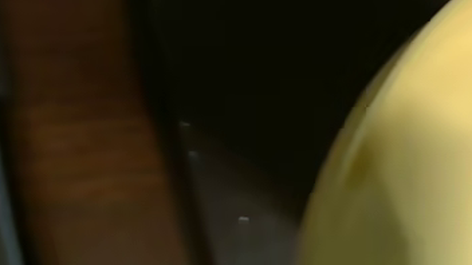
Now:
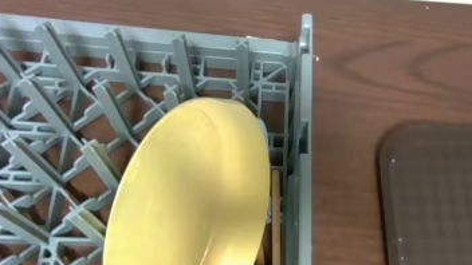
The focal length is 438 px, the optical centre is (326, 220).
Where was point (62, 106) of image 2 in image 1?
out of view
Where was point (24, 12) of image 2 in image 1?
out of view
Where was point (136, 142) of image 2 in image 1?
out of view
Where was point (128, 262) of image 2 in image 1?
out of view
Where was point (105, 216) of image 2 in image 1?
out of view
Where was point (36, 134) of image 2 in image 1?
out of view
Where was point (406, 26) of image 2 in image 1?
out of view
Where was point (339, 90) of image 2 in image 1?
out of view
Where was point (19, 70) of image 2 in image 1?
out of view
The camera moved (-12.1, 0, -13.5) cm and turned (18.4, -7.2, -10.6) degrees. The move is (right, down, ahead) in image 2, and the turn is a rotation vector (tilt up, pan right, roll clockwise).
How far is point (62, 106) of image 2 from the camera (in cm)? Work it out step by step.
Same point in image 1: out of view, so can't triangulate
Depth by eye: about 41.5 cm
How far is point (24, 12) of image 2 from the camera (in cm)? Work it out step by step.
Same point in image 1: out of view, so can't triangulate
Depth by eye: about 44.8 cm
